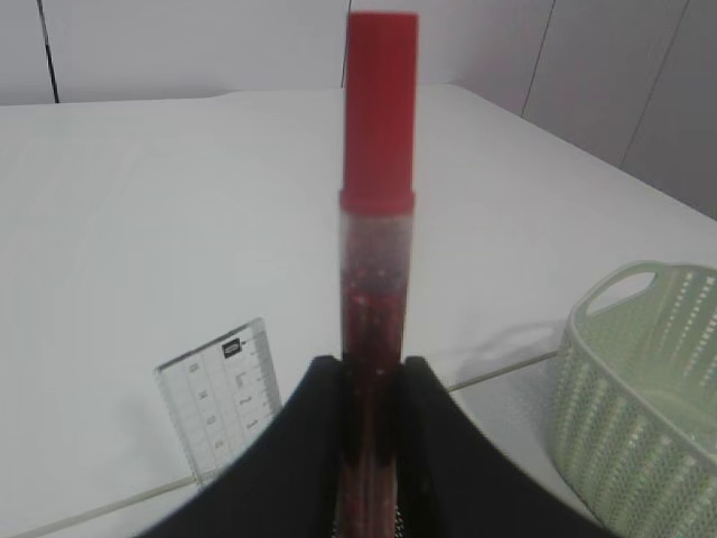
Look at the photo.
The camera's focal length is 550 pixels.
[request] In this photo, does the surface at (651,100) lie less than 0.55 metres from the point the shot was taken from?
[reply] No
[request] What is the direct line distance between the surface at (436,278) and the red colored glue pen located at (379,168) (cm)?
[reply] 37.2 centimetres
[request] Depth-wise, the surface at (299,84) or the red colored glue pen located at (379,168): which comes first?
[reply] The red colored glue pen located at (379,168)
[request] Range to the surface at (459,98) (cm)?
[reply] 88.8 centimetres
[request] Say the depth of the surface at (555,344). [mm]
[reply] 406 millimetres
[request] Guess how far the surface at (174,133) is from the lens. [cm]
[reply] 65.0 centimetres
